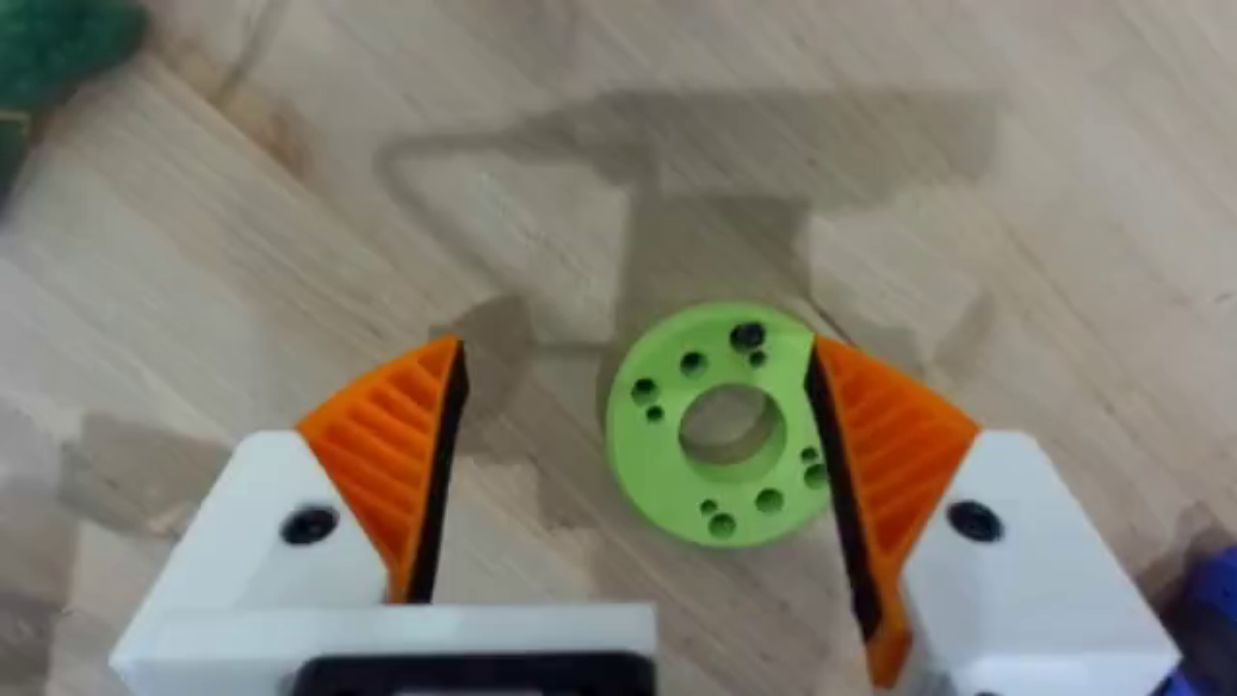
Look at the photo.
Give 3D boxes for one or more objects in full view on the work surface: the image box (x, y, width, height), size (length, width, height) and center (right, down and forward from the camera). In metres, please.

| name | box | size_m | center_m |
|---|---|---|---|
| green round plastic disc | [607, 304, 222, 243] | [0.086, 0.073, 0.021] | [0.034, 0.027, 0.255] |

